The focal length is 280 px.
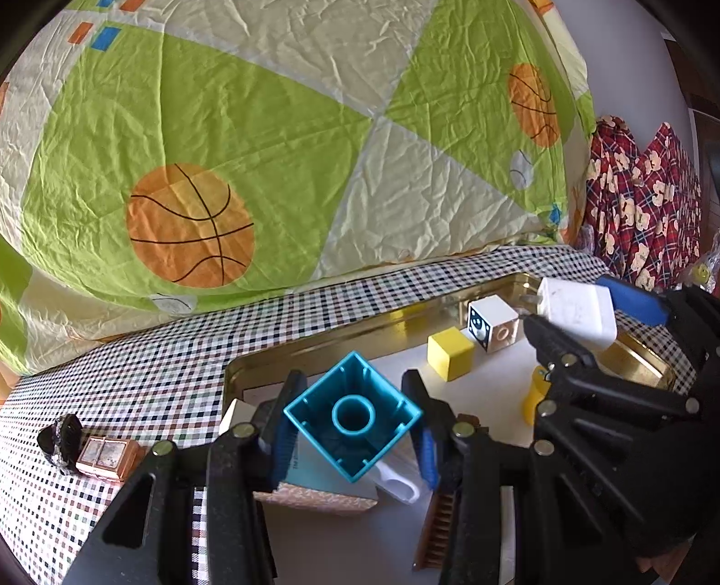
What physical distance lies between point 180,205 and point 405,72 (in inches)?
12.29

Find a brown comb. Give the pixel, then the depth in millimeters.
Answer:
(436,529), 93 millimeters

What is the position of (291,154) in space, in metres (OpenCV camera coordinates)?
(-0.074, -0.153, 0.274)

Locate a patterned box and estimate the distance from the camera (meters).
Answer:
[316,497], 0.096 meters

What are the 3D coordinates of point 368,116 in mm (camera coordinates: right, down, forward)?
(12, -207, 281)

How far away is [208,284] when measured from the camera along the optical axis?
30.4 centimetres

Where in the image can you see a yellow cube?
(451, 353)

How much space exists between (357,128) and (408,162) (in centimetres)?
7.8

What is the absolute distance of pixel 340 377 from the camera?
0.091 metres

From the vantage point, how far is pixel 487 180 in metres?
0.362

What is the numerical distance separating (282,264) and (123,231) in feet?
0.685

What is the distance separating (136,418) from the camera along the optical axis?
18.6 cm

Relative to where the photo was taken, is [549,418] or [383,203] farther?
[383,203]

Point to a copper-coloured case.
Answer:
[104, 458]

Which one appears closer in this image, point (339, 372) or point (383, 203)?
point (339, 372)

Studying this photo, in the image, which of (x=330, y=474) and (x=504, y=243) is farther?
(x=504, y=243)

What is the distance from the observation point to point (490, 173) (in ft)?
1.178

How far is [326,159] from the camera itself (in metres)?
0.289

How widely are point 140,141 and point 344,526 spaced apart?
0.389m

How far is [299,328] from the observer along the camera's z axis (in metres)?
0.295

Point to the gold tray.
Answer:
[334,335]

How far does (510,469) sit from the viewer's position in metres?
0.060

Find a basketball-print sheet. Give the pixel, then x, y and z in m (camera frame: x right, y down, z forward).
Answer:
[270, 155], at (-0.096, -0.150, 0.267)
